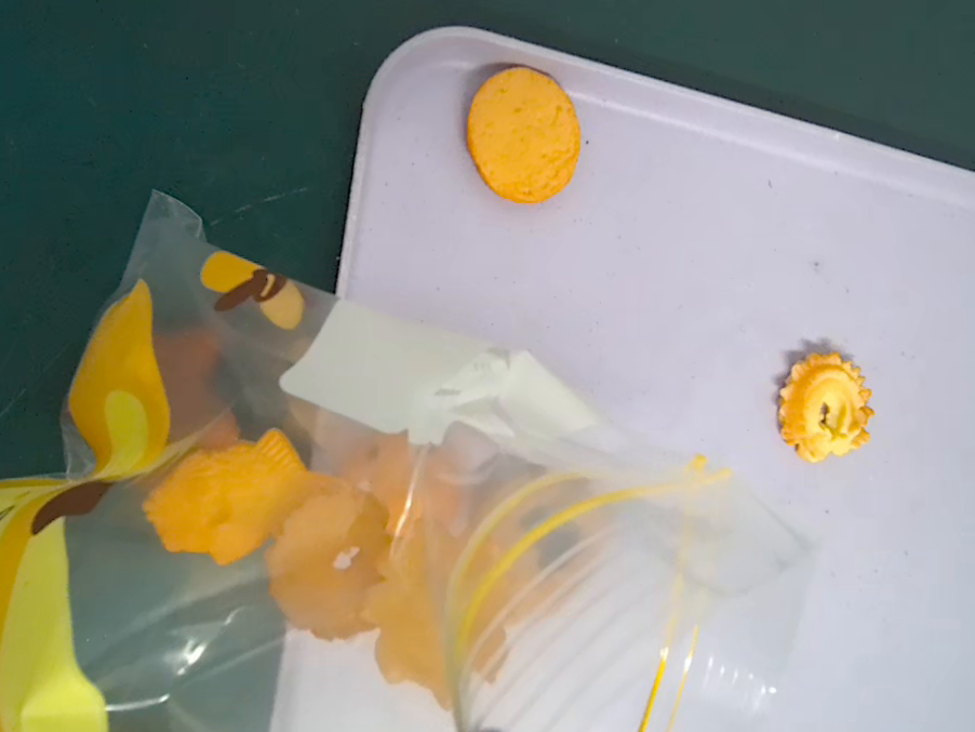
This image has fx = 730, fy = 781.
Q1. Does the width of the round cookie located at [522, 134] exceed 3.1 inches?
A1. no

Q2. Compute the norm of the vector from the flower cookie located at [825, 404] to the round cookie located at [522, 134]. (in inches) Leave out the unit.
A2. 6.1

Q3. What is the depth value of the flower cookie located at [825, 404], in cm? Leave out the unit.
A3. 28.6

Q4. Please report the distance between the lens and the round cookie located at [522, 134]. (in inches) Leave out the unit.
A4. 9.9

